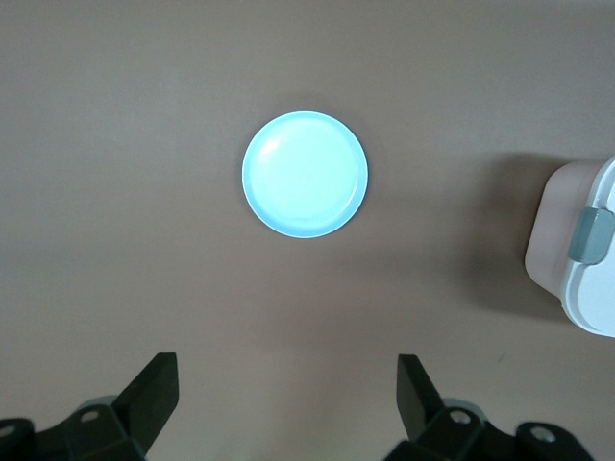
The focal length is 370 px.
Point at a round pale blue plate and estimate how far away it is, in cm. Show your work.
Position in the image: (304, 173)
Endpoints: (305, 111), (305, 237)
Span in the image = 237 - 111 = 126 px
Real span ~ 18.5 cm
Depth = focal length * real span / span in the image = 370 * 18.5 / 126 = 54.3 cm
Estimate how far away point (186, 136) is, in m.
0.557
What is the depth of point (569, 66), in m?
0.539
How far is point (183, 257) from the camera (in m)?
0.592
